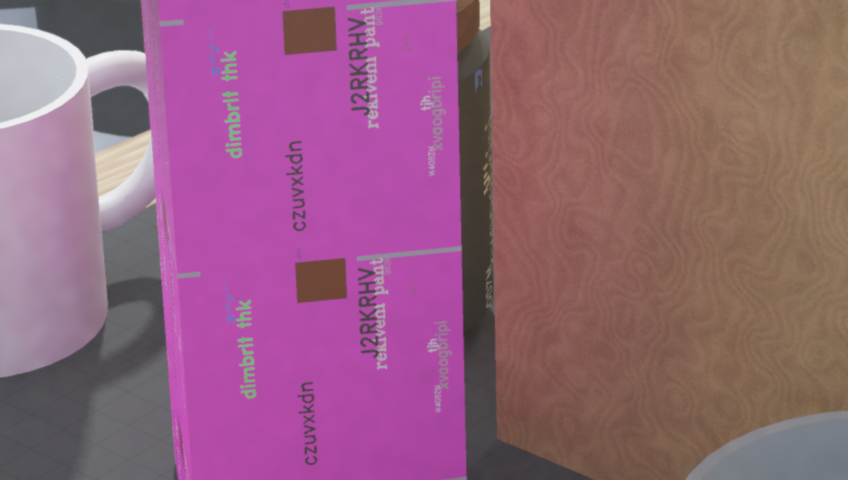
Give me the direct distance from the surface at (610, 308) to the mug at (56, 195).
Answer:
They're about 6.4 in apart.
How far off is the surface at (79, 279) from whoever took this picture?
Answer:
Roughly 34.3 in.
What's the distance to the surface at (639, 18) from the camera position?
Answer:
I'd estimate 29.3 in.
Could you estimate how far the surface at (67, 111) is from the camera?
Answer:
I'd estimate 33.4 in.
Ranking the surface at (405, 169) and the mug at (56, 195) by distance from the camera, which comes out farther?
Answer:
Looks like the mug at (56, 195).
I'd like the distance from the camera to the surface at (291, 440).
Answer:
I'd say 29.2 in.
If I'm looking through this camera, how far away is the surface at (628, 18)?
Answer:
It's 29.4 in away.
